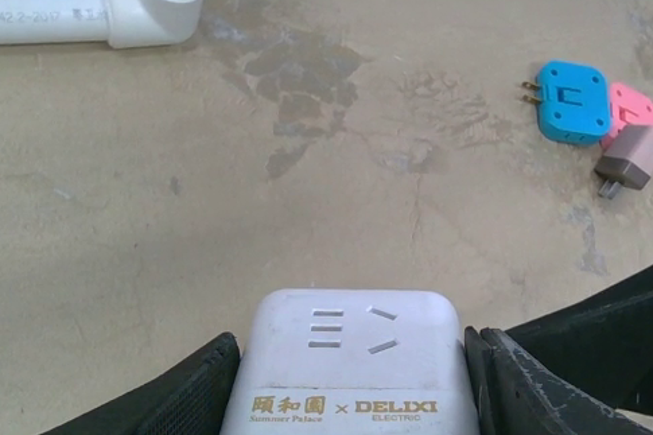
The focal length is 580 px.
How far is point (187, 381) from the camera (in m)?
0.104
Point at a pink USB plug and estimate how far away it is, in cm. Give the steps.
Position in the image: (630, 160)
Opposite edges: (609, 147), (651, 177)
Span in pixels = √((651 − 609)² + (177 − 147)²) = 52 px
True span ≈ 3.8 cm
Distance = focal length × true span / span in pixels = 580 × 3.8 / 52 = 42.4 cm
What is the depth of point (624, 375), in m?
0.179
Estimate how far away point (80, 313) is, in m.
0.270
